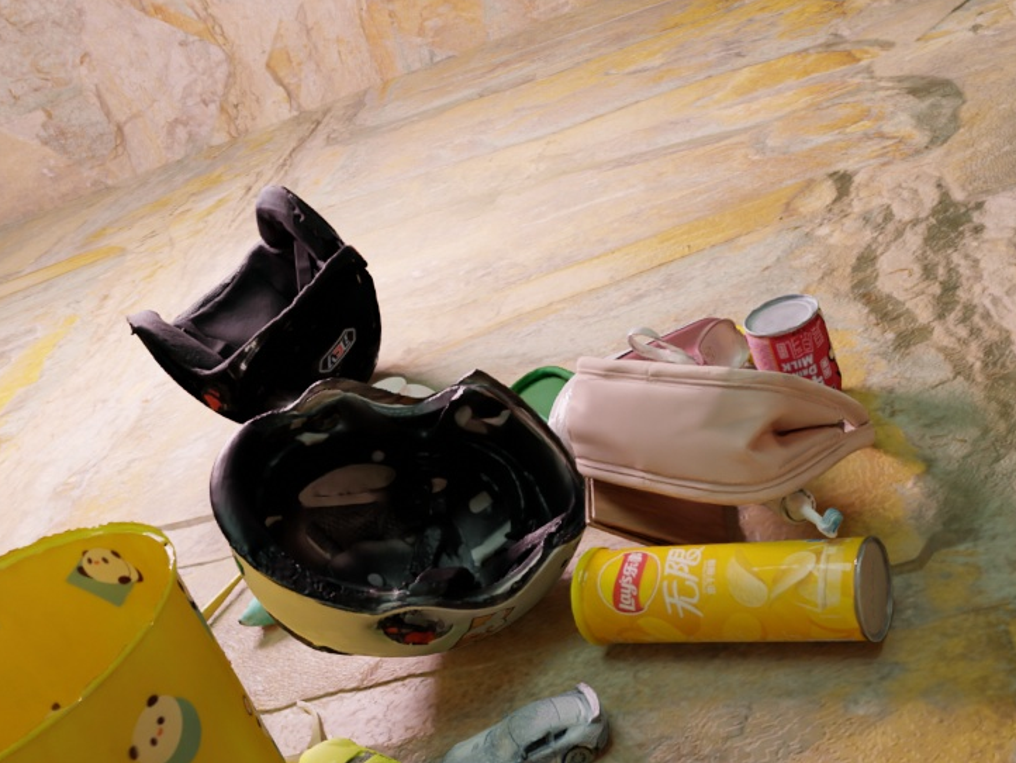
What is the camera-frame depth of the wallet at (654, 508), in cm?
98.6
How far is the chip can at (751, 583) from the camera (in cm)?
87.9
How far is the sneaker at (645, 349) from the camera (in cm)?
111.5
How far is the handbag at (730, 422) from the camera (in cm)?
97.7
